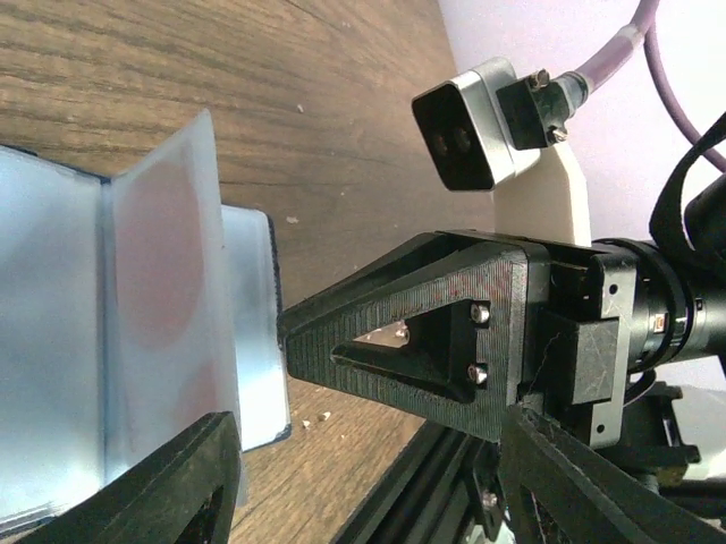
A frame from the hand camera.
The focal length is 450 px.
Prompt: Camera-to-point (394, 177) range (meters)?
Response: The camera sees point (394, 177) at a depth of 0.367 m.

Prompt: Please tell me the depth of point (556, 458) as seen from the camera. Give it in meters.
Response: Relative to the camera, point (556, 458) sits at a depth of 0.069 m.

Prompt: Depth comparison between point (591, 205) and point (269, 115): which is farther?
Response: Depth comparison of point (591, 205) and point (269, 115): the farther is point (591, 205).

Prompt: How much distance lies between point (461, 296) and point (585, 312), point to point (meters)?
Response: The segment joining point (461, 296) and point (585, 312) has a length of 0.038 m.

